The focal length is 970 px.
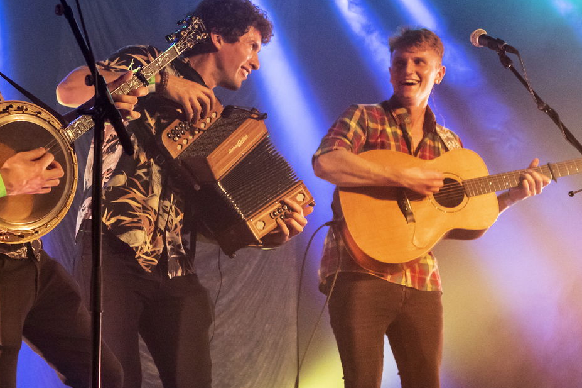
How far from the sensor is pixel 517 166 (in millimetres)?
7672

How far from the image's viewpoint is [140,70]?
3.38 metres

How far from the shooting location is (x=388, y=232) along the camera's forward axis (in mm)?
4232

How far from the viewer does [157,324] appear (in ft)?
11.8

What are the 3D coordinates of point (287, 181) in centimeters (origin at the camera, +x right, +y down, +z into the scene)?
(-1, -5, 391)

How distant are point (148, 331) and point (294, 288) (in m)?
3.69

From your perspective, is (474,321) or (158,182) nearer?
(158,182)

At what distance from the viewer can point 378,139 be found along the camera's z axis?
14.5 feet

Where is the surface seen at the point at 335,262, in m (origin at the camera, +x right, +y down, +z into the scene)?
(0.19, 0.30, 4.24)

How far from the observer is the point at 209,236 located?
152 inches

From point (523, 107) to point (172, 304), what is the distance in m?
4.90

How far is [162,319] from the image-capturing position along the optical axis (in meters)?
3.60

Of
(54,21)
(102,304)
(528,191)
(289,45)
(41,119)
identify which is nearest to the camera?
(41,119)

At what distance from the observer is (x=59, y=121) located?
2.97 meters

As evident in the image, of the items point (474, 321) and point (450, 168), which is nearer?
point (450, 168)

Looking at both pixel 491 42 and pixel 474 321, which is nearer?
pixel 491 42

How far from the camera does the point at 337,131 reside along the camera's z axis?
4.31 m

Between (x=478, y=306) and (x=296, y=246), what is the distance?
146 cm

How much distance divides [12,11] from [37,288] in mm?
3524

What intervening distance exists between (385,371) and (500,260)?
47.8 inches

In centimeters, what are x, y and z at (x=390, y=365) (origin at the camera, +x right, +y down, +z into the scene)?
(76, 131, 748)

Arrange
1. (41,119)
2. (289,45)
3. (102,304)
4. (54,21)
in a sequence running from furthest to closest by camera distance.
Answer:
(289,45), (54,21), (102,304), (41,119)

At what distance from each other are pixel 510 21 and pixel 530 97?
0.64 meters
